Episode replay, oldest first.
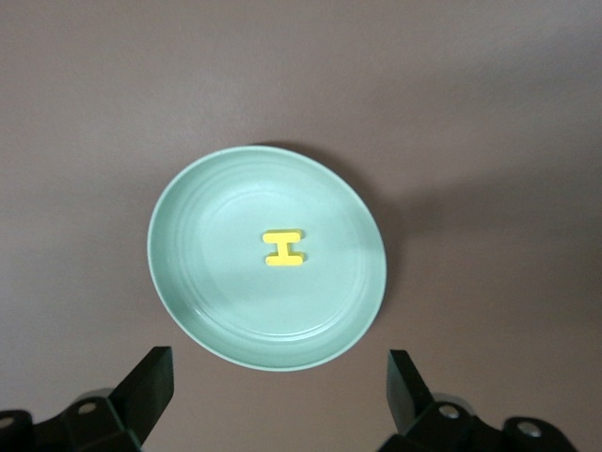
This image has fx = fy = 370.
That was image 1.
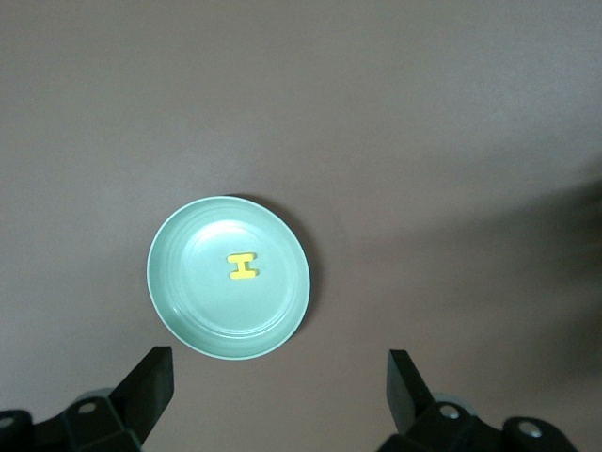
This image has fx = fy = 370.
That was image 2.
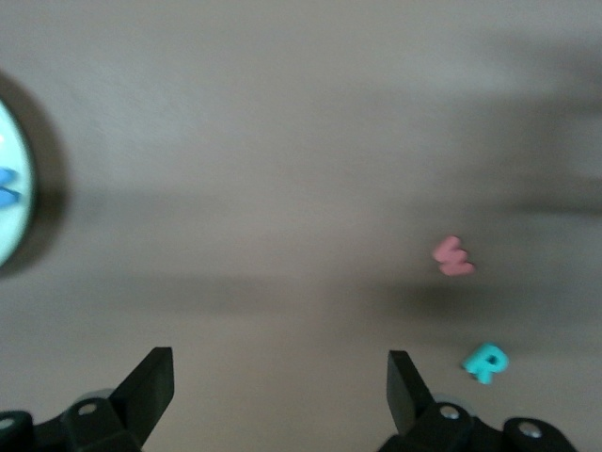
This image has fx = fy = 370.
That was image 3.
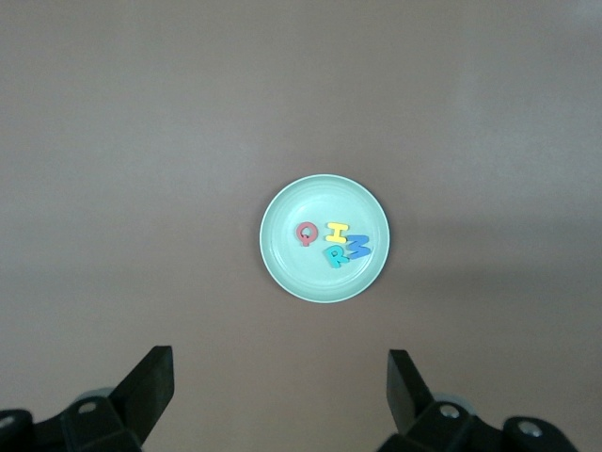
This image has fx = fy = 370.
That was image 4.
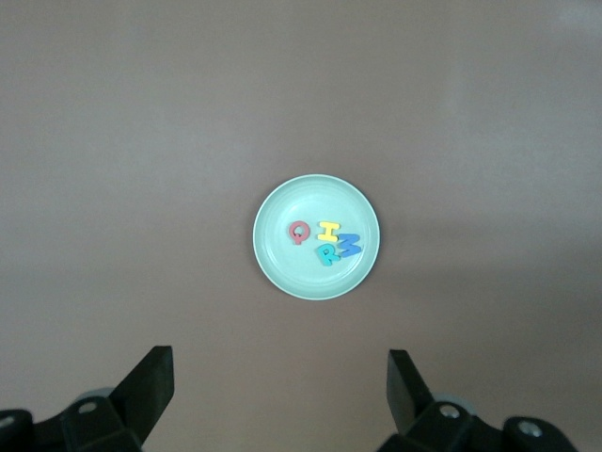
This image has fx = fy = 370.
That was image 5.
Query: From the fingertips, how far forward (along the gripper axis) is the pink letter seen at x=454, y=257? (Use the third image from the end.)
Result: 6.3 inches.
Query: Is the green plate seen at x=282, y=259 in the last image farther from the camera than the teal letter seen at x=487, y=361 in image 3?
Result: Yes.
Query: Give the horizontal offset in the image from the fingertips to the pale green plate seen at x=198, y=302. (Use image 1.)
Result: 3.5 inches to the left.
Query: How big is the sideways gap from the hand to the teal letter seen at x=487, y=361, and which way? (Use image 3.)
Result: 7.0 inches to the right.
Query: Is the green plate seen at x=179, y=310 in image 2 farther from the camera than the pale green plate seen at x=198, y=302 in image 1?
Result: Yes.
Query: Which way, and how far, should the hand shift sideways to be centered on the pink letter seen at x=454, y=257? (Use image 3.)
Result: 5.6 inches to the right.
